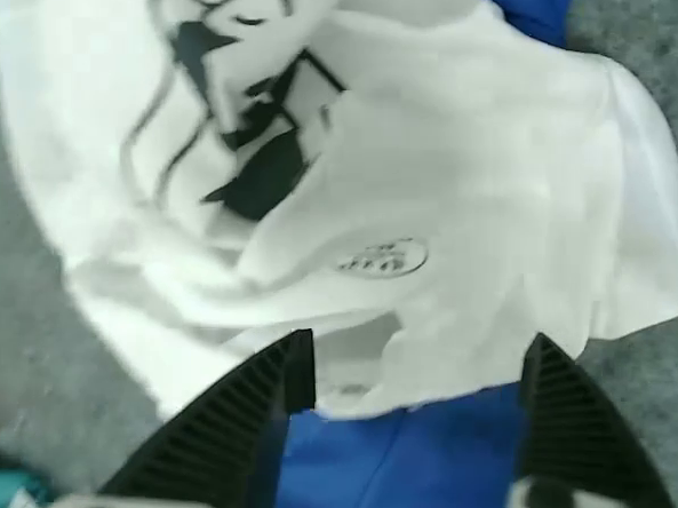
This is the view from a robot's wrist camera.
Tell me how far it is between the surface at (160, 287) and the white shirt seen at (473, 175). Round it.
0.13 m

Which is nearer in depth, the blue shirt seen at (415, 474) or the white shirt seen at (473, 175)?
The white shirt

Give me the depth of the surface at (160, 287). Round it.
0.20 m

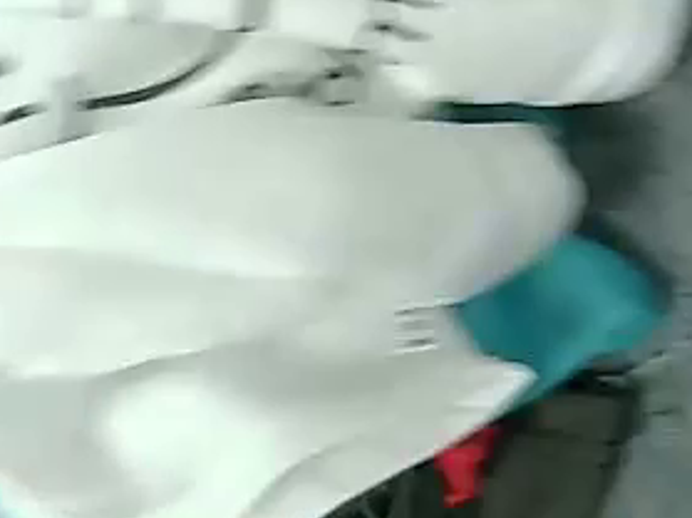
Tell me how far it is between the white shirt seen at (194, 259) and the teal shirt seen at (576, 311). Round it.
0.10 m

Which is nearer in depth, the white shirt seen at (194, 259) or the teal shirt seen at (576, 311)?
The white shirt

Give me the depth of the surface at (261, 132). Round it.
0.24 m

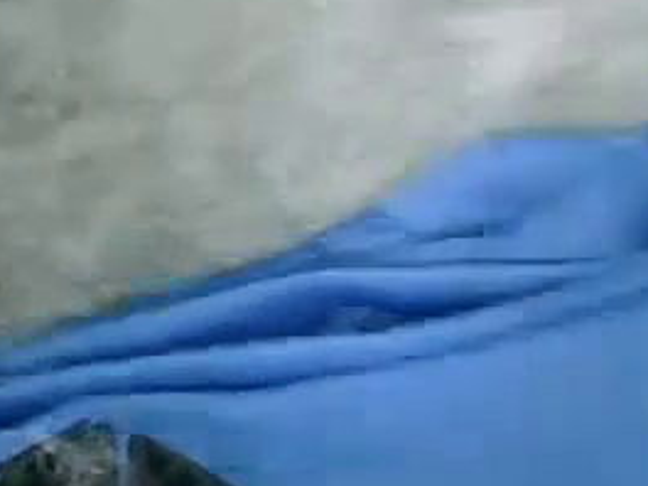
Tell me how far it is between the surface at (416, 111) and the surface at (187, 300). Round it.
0.04 m

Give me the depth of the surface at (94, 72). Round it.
0.14 m

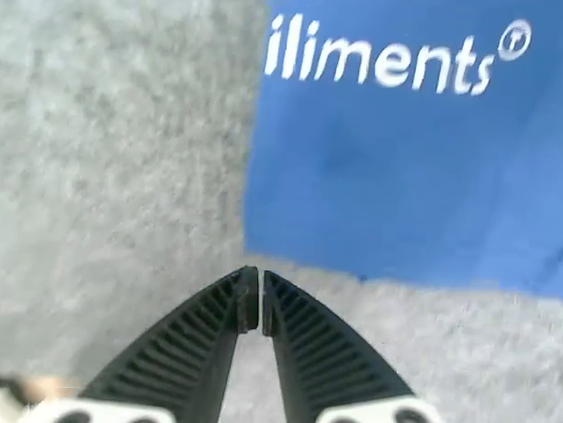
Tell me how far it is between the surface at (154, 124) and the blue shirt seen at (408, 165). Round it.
0.11 m

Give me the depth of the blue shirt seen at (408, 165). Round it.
0.16 m

